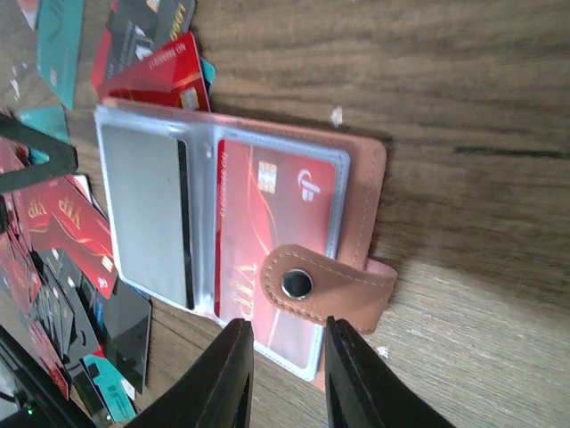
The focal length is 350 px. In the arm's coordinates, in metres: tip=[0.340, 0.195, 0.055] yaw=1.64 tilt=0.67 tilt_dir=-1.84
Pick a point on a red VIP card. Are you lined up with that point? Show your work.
Red VIP card: pixel (166, 79)
Where the gripper would land if it went straight down: (315, 319)
Error right in the image ≈ -0.097 m
Error up in the image ≈ 0.080 m
Image right, in the arm's axes = (cos(yaw), sin(yaw)) = (cos(1.64), sin(1.64)) = (-0.069, 0.998)
Image up, in the arm's axes = (-sin(yaw), cos(yaw)) = (-0.998, -0.069)
Move = error right * image right + error up * image up = -0.097 * (-0.069, 0.998) + 0.080 * (-0.998, -0.069) = (-0.073, -0.102) m
Goal = tip + move = (0.340, 0.195) + (-0.073, -0.102) = (0.267, 0.093) m
Distance to move = sqrt((-0.073)^2 + (-0.102)^2) = 0.125 m
Lined up (within 0.02 m)? 0.125 >= 0.02, so no
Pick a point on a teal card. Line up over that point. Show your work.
Teal card: pixel (60, 21)
Where the gripper would land if it went straight down: (315, 319)
Error right in the image ≈ -0.205 m
Error up in the image ≈ 0.123 m
Image right, in the arm's axes = (cos(yaw), sin(yaw)) = (cos(1.64), sin(1.64)) = (-0.069, 0.998)
Image up, in the arm's axes = (-sin(yaw), cos(yaw)) = (-0.998, -0.069)
Move = error right * image right + error up * image up = -0.205 * (-0.069, 0.998) + 0.123 * (-0.998, -0.069) = (-0.109, -0.213) m
Goal = tip + move = (0.340, 0.195) + (-0.109, -0.213) = (0.231, -0.018) m
Distance to move = sqrt((-0.109)^2 + (-0.213)^2) = 0.239 m
Lined up already (within 0.02 m)? 0.239 >= 0.02, so no
